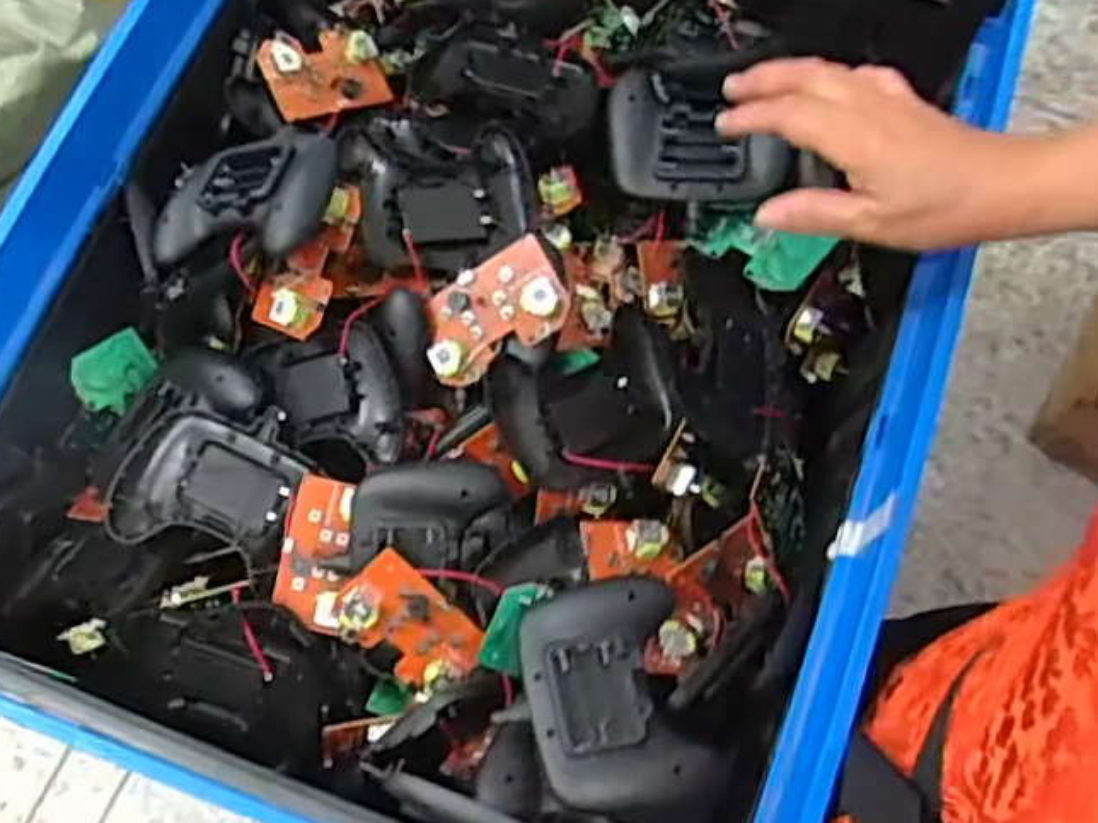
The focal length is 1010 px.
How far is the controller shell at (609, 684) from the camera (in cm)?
51.9
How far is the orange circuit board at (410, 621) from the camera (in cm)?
58.0
